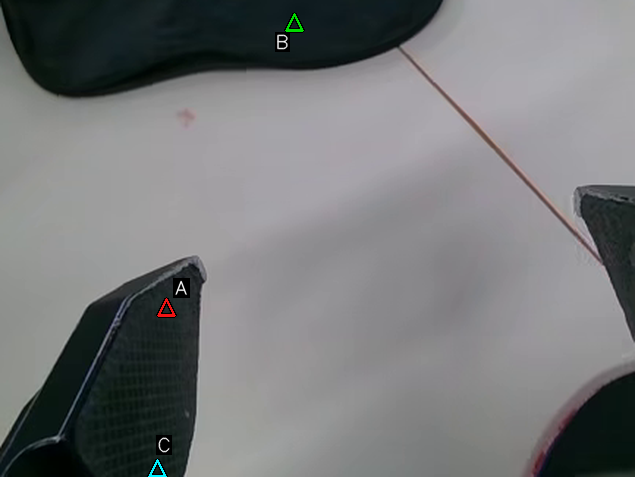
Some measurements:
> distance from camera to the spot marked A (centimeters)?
8.6 cm.
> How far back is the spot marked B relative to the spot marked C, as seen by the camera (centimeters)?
26.8 cm.
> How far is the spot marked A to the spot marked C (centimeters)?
2.2 cm.
